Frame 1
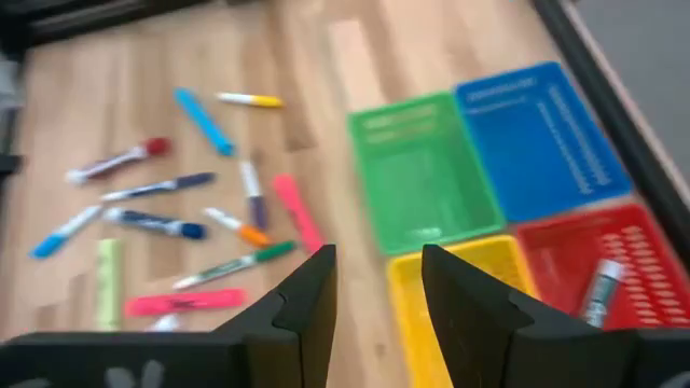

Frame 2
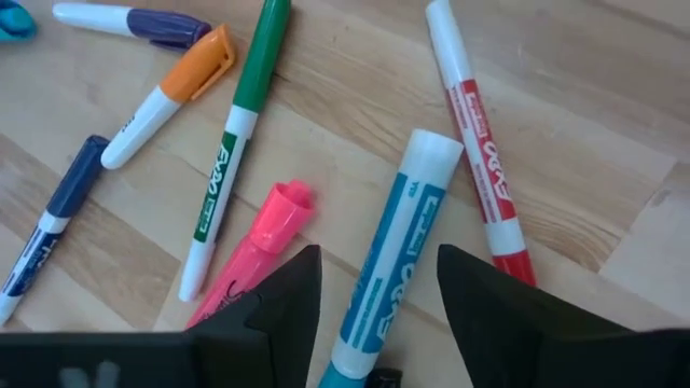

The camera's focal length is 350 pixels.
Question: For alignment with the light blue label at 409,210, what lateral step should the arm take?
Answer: Right 1.1 cm.

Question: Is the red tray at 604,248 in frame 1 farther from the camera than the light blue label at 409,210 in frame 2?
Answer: Yes.

